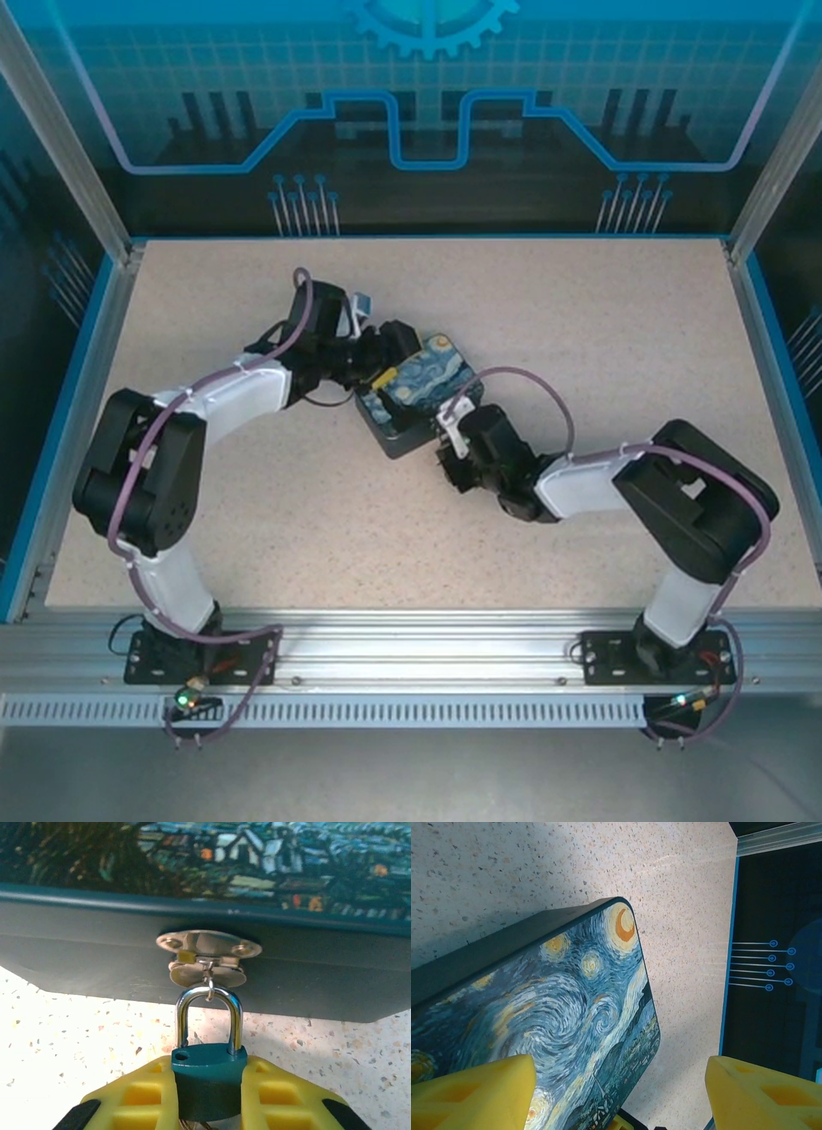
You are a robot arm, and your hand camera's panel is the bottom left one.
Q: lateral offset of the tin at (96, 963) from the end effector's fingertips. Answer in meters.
0.038 m to the left
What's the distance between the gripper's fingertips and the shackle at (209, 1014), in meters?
about 0.029 m
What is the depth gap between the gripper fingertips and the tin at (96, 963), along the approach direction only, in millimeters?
about 8 mm
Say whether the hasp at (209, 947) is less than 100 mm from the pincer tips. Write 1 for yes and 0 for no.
1
